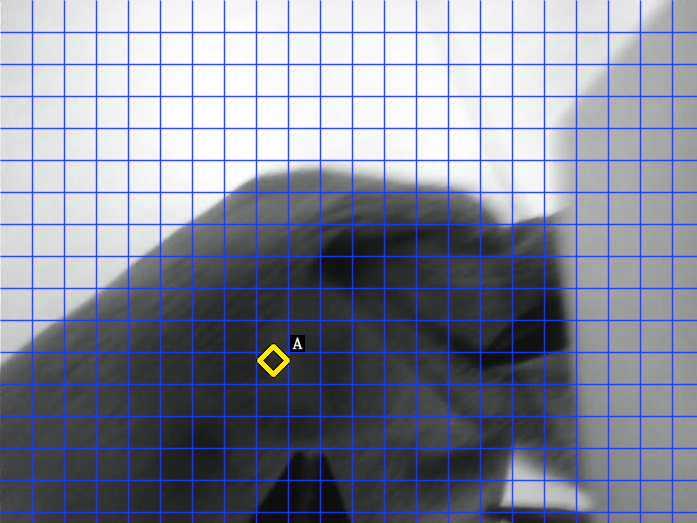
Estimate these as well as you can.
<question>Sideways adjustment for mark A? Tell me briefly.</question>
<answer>0.014 metres to the left or so.</answer>
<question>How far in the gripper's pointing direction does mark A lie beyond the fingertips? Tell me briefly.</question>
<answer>Around 0.038 metres forward.</answer>
